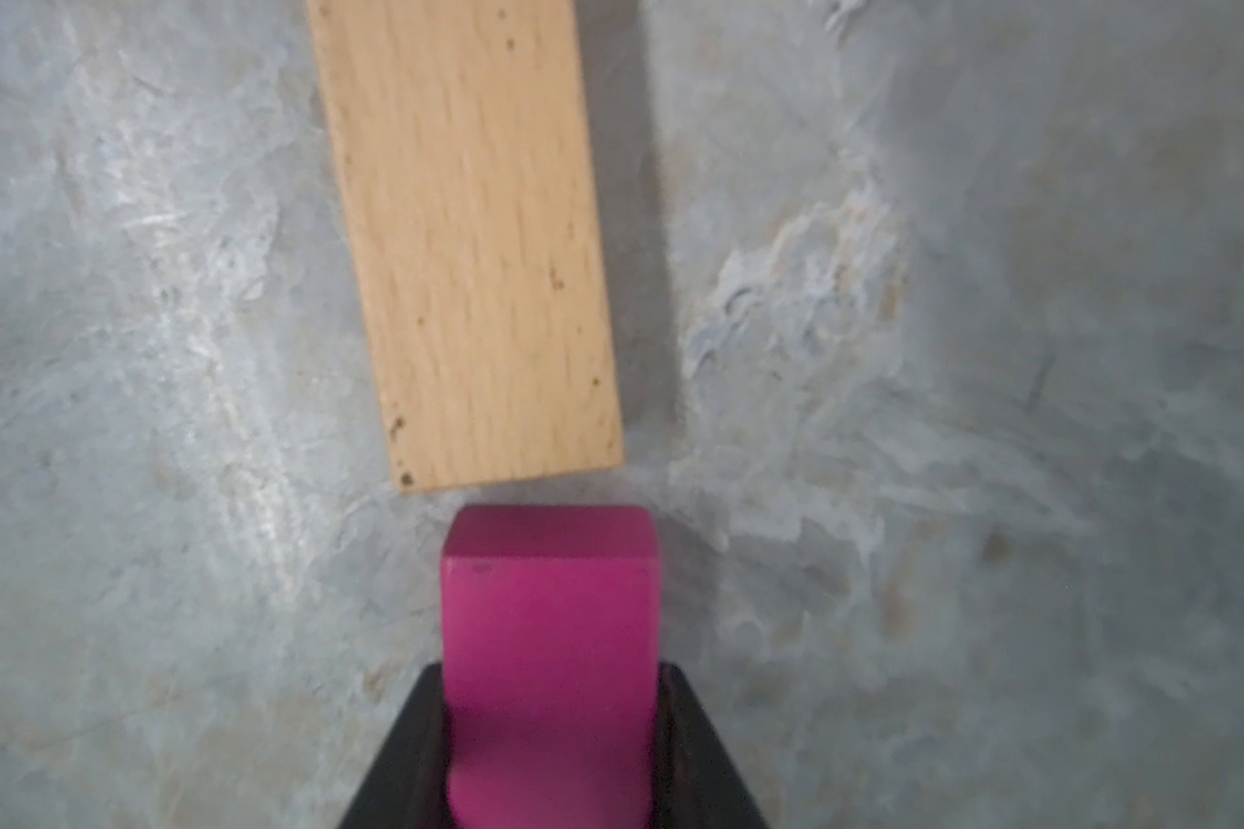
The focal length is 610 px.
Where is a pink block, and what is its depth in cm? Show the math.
Position in the image: (545, 571)
Endpoints: (446, 701), (655, 701)
Apparent size = 655 - 446 = 209 px
Actual size ≈ 2.7 cm
Distance = focal length × actual size / apparent size = 610 × 2.7 / 209 = 7.9 cm
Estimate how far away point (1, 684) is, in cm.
10.2
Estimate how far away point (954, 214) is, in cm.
8.8
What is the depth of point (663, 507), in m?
0.096
